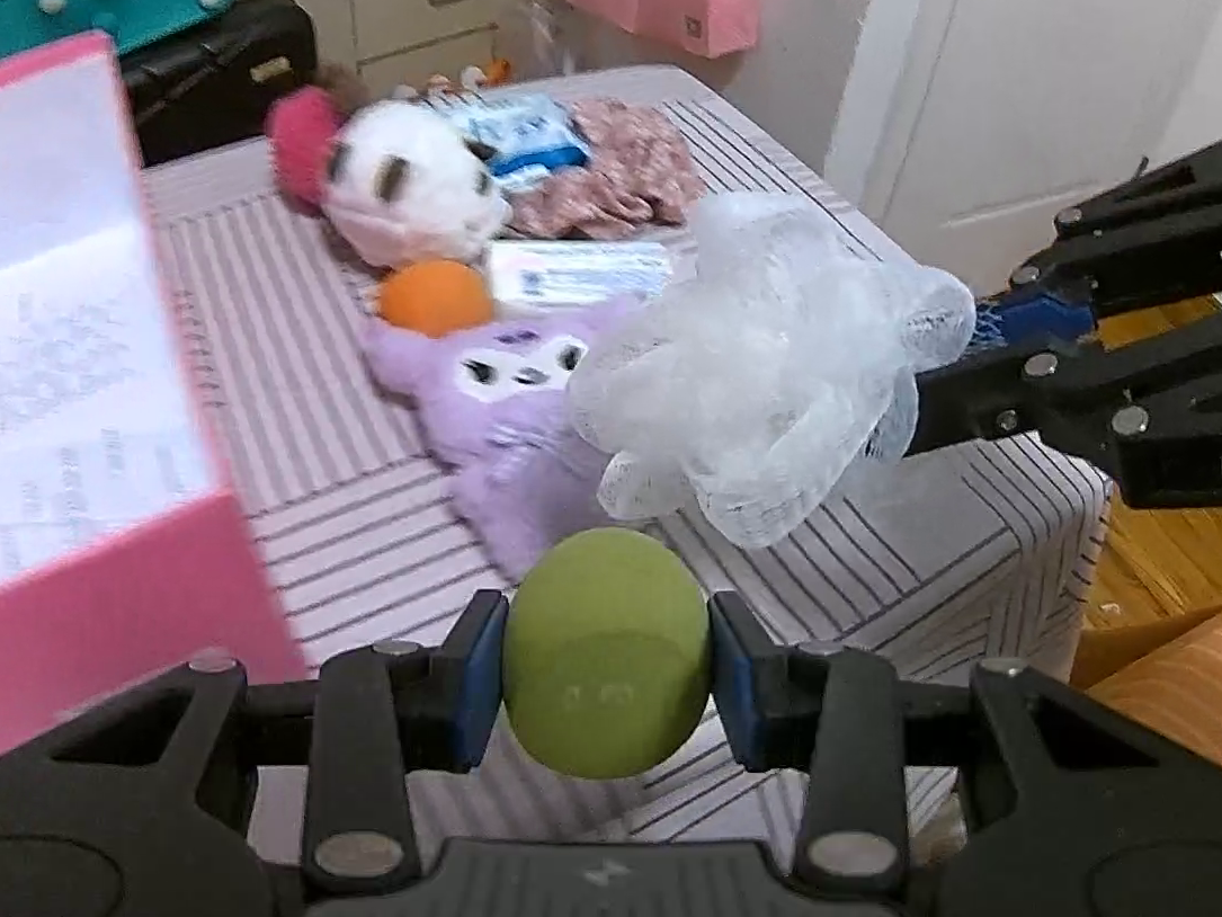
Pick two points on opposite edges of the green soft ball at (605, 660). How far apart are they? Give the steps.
True size ≈ 4.5 cm
Edge pixels: (605, 528), (605, 780)
Apparent size = 780 − 528 = 252 px
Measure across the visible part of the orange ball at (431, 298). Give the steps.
True size ≈ 4.6 cm
Edge pixels: (376, 314), (488, 282)
Apparent size = √((488 − 376)² + (314 − 282)²) = 116 px
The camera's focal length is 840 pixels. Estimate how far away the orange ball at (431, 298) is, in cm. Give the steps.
Depth = focal length × true size ÷ apparent size = 840 × 4.6 ÷ 116 = 33.3 cm
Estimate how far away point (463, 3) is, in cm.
123.9
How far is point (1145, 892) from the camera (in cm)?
4.6
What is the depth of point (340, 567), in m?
0.28
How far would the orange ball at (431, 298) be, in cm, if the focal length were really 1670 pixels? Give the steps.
Depth = focal length × true size ÷ apparent size = 1670 × 4.6 ÷ 116 = 66.2 cm
